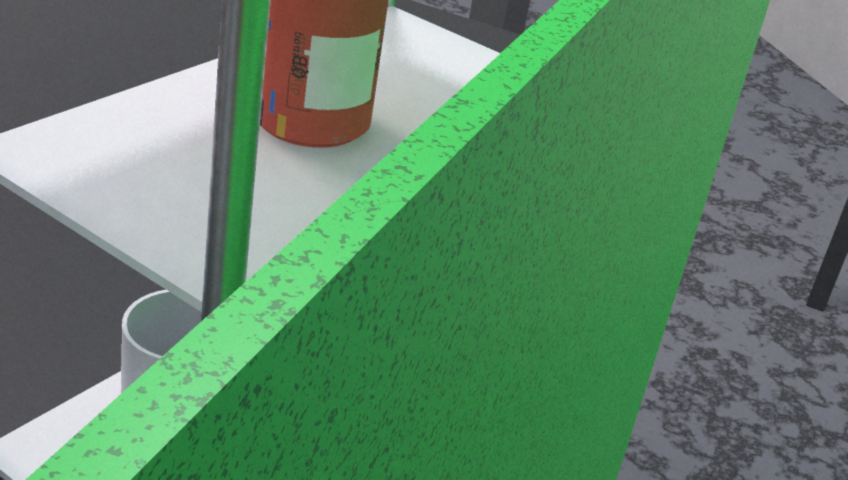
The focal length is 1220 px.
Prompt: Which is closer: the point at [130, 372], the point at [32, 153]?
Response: The point at [32, 153].

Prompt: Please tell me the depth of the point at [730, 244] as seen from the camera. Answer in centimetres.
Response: 299.7 centimeters.

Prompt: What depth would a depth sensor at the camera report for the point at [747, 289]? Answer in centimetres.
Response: 283.5 centimeters.

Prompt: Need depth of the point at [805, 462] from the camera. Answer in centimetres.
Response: 234.4 centimeters.

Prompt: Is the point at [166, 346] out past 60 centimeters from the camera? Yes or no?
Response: Yes.

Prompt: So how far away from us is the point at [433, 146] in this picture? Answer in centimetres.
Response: 45.3 centimeters.

